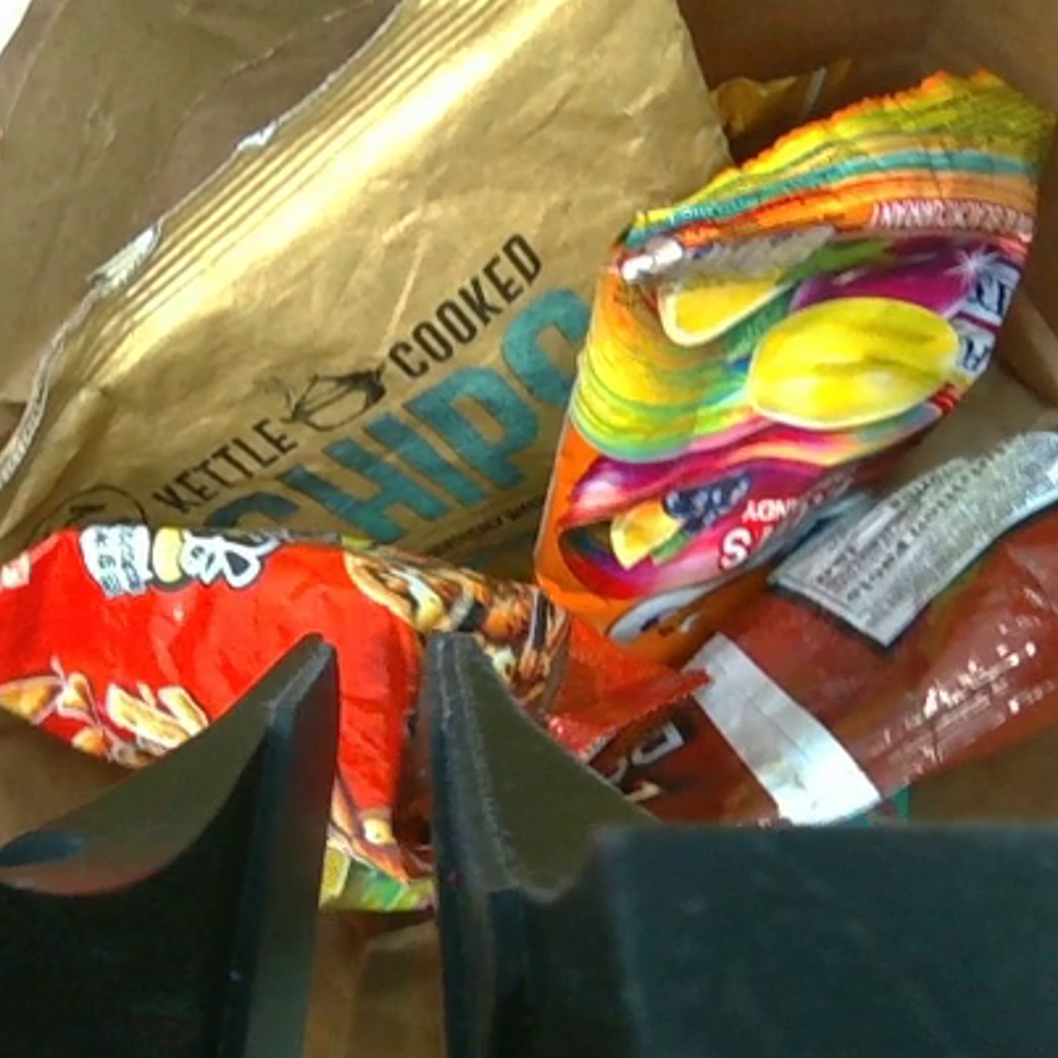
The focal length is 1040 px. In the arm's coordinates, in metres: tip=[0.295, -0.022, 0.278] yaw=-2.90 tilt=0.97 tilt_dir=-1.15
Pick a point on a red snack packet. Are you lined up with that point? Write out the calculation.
Red snack packet: pixel (1056, 569)
Going straight down, the gripper lands at: (426, 644)
Gap right in the picture: about 0.105 m
Gap up in the picture: about 0.012 m
Picture right, in the arm's axes = (cos(yaw), sin(yaw)) = (cos(-2.90), sin(-2.90)) = (-0.971, -0.239)
Picture up, in the arm's axes = (-sin(yaw), cos(yaw)) = (0.239, -0.971)
Move = gap right * picture right + gap up * picture up = 0.105 * (-0.971, -0.239) + 0.012 * (0.239, -0.971) = (-0.099, -0.037) m
Goal = tip + move = (0.295, -0.022) + (-0.099, -0.037) = (0.196, -0.059) m
Length of the move = sqrt((-0.099)^2 + (-0.037)^2) = 0.106 m
Lined up (within 0.02 m)? 0.106 >= 0.02, so no
